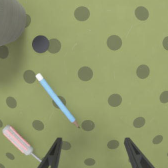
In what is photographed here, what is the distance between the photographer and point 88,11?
16.4cm

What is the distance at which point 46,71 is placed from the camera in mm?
186

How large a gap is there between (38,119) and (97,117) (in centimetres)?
8.6

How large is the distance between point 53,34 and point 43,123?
0.127 metres

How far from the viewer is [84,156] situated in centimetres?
22.2

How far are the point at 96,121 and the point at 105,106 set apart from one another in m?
0.026

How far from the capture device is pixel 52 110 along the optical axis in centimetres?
20.1

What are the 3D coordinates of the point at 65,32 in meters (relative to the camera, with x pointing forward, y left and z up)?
(0.172, 0.022, 0.063)

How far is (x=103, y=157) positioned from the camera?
0.221m

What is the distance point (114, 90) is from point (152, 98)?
0.057 m

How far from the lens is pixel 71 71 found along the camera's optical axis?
0.185m

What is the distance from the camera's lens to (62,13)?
0.166 meters

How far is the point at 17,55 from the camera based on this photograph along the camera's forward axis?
182 mm

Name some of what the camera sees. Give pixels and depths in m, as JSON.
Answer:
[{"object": "screwdriver", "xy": [18, 141], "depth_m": 0.201}, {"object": "pen", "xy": [56, 99], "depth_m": 0.189}, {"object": "coin", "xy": [40, 44], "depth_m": 0.175}]

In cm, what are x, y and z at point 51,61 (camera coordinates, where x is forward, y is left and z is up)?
(18.2, 4.1, 2.9)
